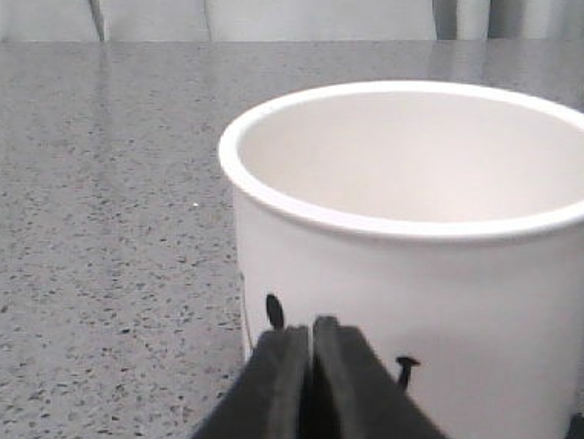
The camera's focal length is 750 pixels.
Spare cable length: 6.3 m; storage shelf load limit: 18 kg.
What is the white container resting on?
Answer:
A grey speckled surface.
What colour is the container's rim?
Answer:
White.
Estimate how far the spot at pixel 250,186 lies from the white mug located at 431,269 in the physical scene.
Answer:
about 4.1cm
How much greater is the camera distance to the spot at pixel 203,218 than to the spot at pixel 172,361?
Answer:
about 9.2cm
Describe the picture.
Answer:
A white, round, open-topped container with dark markings stands on a grey speckled surface, with a dark, blurry gripper in front of it at the bottom of the picture.
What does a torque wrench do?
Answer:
It tightens a bolt or nut to a chosen torque.
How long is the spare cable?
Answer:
The spare cable is 6.3 m long.
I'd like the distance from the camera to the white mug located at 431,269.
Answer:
about 14.0cm
